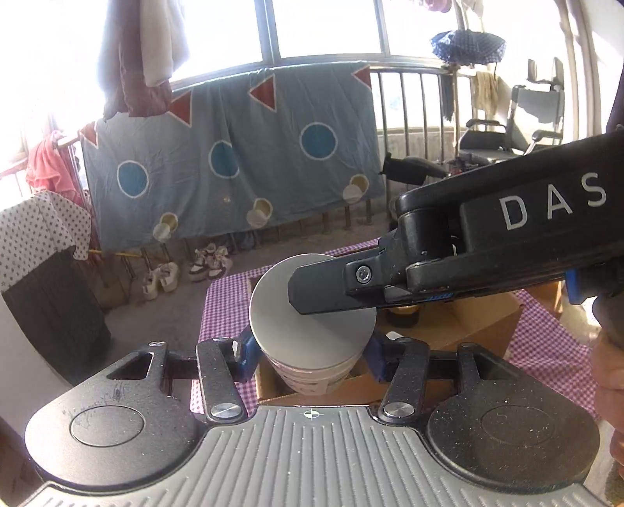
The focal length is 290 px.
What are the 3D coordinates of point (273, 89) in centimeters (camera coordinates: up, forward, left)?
(86.4, 131.6, 20.5)

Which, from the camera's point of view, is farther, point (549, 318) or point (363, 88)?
point (363, 88)

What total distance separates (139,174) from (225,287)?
3.873 feet

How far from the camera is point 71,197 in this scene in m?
1.239

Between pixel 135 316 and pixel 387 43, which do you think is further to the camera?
pixel 387 43

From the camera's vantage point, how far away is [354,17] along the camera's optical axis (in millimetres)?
1380

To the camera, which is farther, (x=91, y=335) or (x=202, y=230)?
(x=202, y=230)

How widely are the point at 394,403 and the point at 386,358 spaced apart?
0.111ft

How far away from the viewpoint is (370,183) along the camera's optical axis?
1.667 meters

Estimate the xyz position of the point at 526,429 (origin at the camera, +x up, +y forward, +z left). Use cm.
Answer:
(-3.9, 4.5, -4.8)

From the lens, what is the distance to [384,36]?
1.456 meters

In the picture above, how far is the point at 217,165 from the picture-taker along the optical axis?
142.5 cm

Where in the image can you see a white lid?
(312, 319)

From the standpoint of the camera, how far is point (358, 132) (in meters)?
1.512

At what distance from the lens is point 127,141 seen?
123.8 centimetres

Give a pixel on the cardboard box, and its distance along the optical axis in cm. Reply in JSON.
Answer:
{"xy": [484, 332], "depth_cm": 25.8}

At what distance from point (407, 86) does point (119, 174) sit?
5.650ft

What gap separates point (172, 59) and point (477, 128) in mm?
1515

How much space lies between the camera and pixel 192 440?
49 millimetres
